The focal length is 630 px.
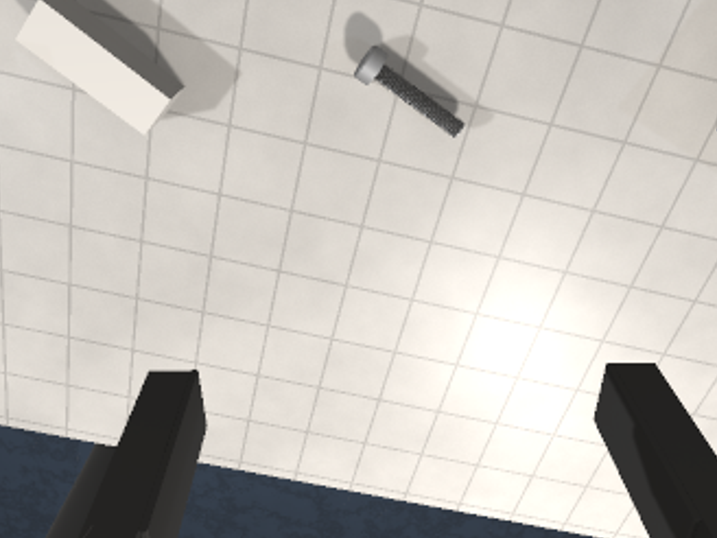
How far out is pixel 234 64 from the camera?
25.9cm

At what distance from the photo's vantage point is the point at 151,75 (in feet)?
0.82

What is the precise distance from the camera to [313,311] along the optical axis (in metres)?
0.32

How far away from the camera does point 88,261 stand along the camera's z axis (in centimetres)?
31.0

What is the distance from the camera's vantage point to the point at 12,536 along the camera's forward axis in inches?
56.79

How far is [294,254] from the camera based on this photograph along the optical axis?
0.30 metres

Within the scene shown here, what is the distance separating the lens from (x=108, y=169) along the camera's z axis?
0.934ft
